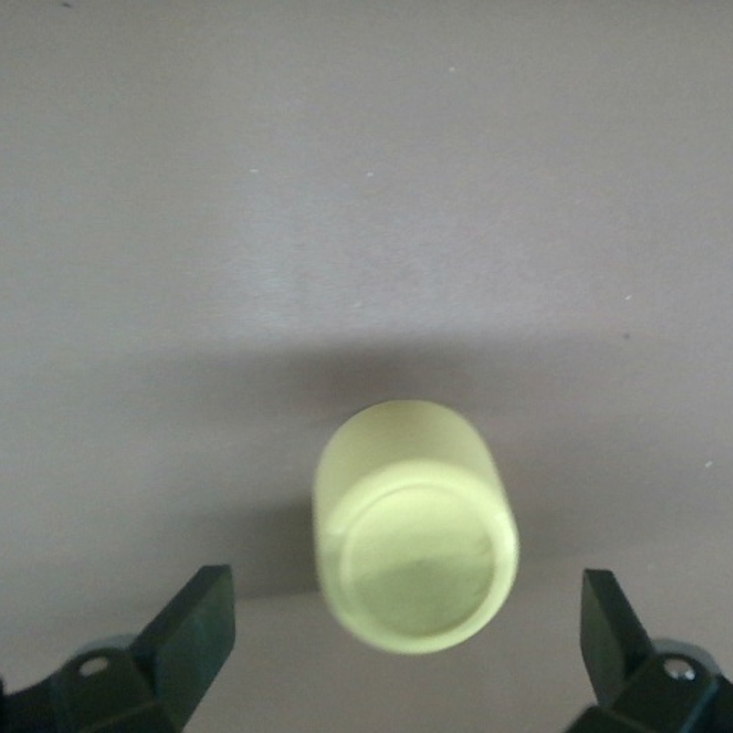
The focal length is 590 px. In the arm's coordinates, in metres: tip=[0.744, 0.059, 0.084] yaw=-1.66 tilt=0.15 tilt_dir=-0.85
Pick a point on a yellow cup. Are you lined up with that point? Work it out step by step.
Yellow cup: at (413, 518)
Spot straight below the gripper: (413, 581)
Error right in the image ≈ 0.000 m
Error up in the image ≈ 0.018 m
Image right, in the arm's axes = (cos(yaw), sin(yaw)) = (cos(-1.66), sin(-1.66)) = (-0.089, -0.996)
Image up, in the arm's axes = (-sin(yaw), cos(yaw)) = (0.996, -0.089)
Move = error right * image right + error up * image up = 0.000 * (-0.089, -0.996) + 0.018 * (0.996, -0.089) = (0.018, -0.002) m
Target = tip + move = (0.744, 0.059) + (0.018, -0.002) = (0.762, 0.057) m
Distance to move = sqrt(0.018^2 + (-0.002)^2) = 0.018 m
Lined up (within 0.02 m)? 0.018 < 0.02, so yes
